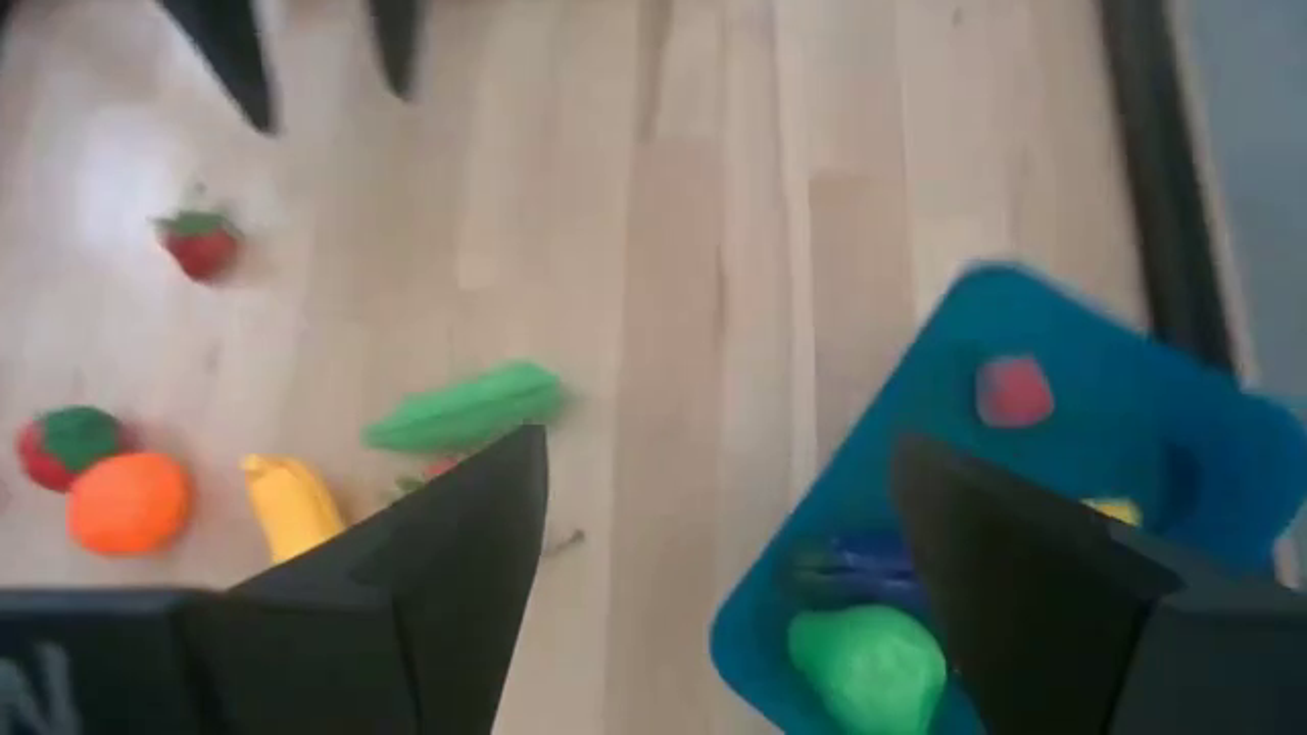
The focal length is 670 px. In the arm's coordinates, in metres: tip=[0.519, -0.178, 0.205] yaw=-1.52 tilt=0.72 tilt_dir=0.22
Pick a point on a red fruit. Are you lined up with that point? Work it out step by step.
Red fruit: pixel (201, 237)
Where the gripper would land if lowered vertically: (745, 560)
Error right in the picture: about -0.298 m
Error up in the picture: about 0.176 m
Picture right, in the arm's axes = (cos(yaw), sin(yaw)) = (cos(-1.52), sin(-1.52)) = (0.051, -0.999)
Picture up, in the arm's axes = (-sin(yaw), cos(yaw)) = (0.999, 0.051)
Move = error right * picture right + error up * picture up = -0.298 * (0.051, -0.999) + 0.176 * (0.999, 0.051) = (0.161, 0.307) m
New position = tip + move = (0.519, -0.178) + (0.161, 0.307) = (0.680, 0.129) m
Distance to move = sqrt(0.161^2 + 0.307^2) = 0.347 m
Lined up (within 0.02 m)? 0.347 >= 0.02, so no
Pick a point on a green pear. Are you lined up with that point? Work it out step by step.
Green pear: pixel (864, 652)
Where the gripper would land if lowered vertically: (745, 560)
Error right in the picture: about 0.043 m
Error up in the picture: about -0.036 m
Picture right, in the arm's axes = (cos(yaw), sin(yaw)) = (cos(-1.52), sin(-1.52)) = (0.051, -0.999)
Picture up, in the arm's axes = (-sin(yaw), cos(yaw)) = (0.999, 0.051)
Move = error right * picture right + error up * picture up = 0.043 * (0.051, -0.999) + (-0.036) * (0.999, 0.051) = (-0.034, -0.045) m
New position = tip + move = (0.519, -0.178) + (-0.034, -0.045) = (0.485, -0.223) m
Distance to move = sqrt((-0.034)^2 + (-0.045)^2) = 0.056 m
Lined up (within 0.02 m)? 0.056 >= 0.02, so no
